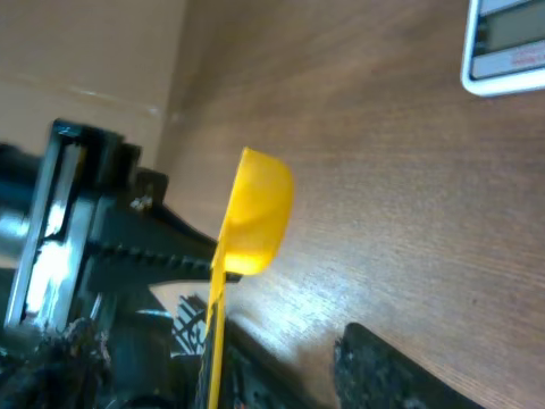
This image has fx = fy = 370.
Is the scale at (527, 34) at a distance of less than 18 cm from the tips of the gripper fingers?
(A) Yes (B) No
B

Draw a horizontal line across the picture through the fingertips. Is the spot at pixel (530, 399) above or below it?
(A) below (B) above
A

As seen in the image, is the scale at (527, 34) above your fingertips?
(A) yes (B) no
A

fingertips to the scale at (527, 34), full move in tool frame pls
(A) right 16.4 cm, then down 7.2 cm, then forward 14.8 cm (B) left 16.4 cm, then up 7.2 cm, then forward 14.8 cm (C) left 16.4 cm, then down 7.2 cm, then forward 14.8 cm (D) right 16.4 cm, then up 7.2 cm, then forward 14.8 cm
D

